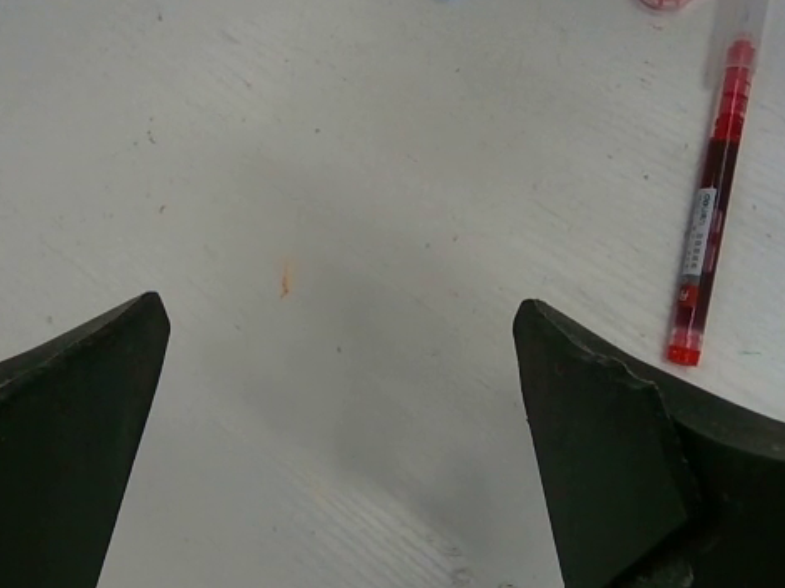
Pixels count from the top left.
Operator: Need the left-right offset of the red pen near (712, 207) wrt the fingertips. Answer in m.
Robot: About 0.119 m right.
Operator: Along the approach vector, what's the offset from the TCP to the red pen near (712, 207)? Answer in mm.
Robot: Around 62 mm to go.
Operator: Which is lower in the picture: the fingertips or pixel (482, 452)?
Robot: In the picture, pixel (482, 452) appears lower than the fingertips.
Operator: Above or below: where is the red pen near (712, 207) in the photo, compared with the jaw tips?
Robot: The red pen near (712, 207) appears above the jaw tips in the photo.
